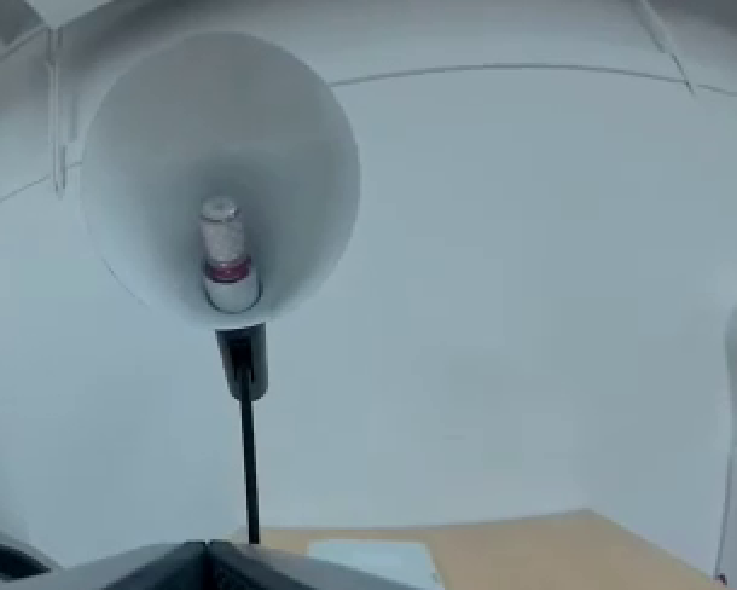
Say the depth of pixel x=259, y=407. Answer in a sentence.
The depth of pixel x=259, y=407 is 0.982 m.

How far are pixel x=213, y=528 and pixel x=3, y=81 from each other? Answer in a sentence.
As the crow flies, pixel x=213, y=528 to pixel x=3, y=81 is 2.583 m.

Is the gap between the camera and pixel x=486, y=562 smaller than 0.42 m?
No.

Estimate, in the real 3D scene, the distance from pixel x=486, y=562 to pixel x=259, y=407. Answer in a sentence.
The straight-line distance between pixel x=486, y=562 and pixel x=259, y=407 is 0.696 m.

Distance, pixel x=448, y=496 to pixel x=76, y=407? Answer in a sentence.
The straight-line distance between pixel x=448, y=496 and pixel x=76, y=407 is 1.245 m.

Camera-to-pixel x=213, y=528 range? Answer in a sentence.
In this image, the depth of pixel x=213, y=528 is roughly 0.885 m.

